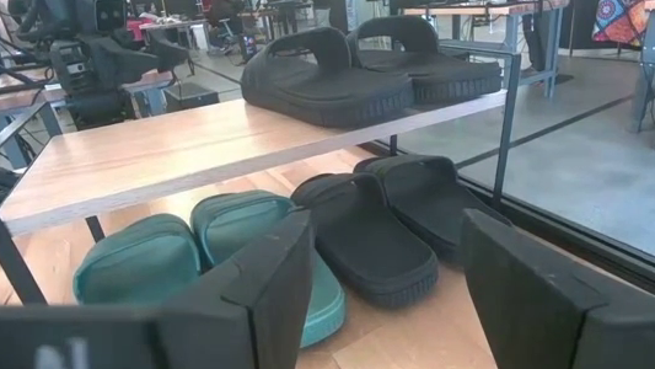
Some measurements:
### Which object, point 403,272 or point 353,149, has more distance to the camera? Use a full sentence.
Between point 403,272 and point 353,149, the one lying at greater depth is point 353,149.

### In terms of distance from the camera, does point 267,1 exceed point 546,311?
Yep

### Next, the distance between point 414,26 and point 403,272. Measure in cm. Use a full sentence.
Taking depth into account, point 414,26 and point 403,272 are 25.5 cm apart.

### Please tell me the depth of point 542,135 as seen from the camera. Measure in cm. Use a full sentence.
Looking through the camera, point 542,135 is about 277.1 cm away.

